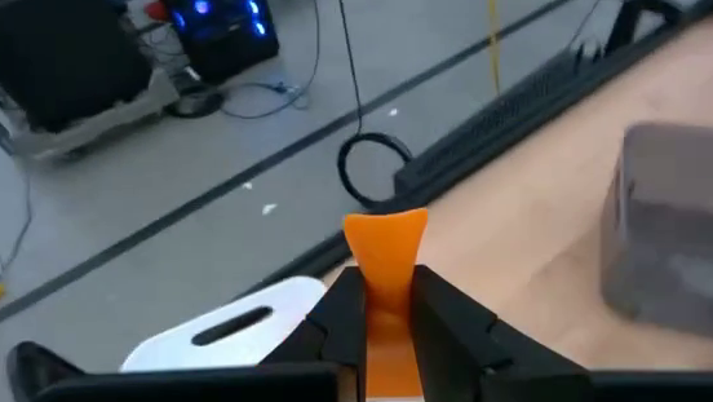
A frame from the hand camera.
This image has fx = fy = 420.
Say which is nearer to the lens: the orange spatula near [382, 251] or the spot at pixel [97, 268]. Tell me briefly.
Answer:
The orange spatula near [382, 251], it seems.
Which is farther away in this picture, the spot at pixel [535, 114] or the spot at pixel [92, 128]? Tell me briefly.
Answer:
It's the spot at pixel [92, 128].
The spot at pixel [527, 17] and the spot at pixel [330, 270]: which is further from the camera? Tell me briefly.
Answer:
The spot at pixel [527, 17] is further.
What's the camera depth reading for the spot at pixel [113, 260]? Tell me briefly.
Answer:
Close to 1.55 meters.
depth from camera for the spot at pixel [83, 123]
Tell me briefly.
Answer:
Around 1.94 meters.
